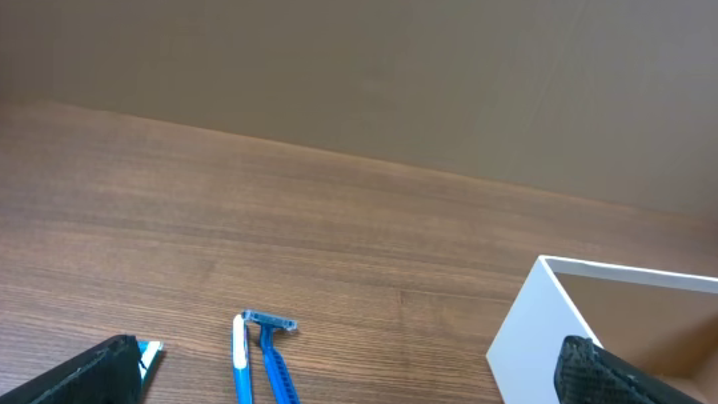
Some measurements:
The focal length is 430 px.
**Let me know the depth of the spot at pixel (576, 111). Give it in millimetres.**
590mm

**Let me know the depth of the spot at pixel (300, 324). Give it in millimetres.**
328mm

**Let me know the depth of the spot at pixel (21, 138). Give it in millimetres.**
481mm

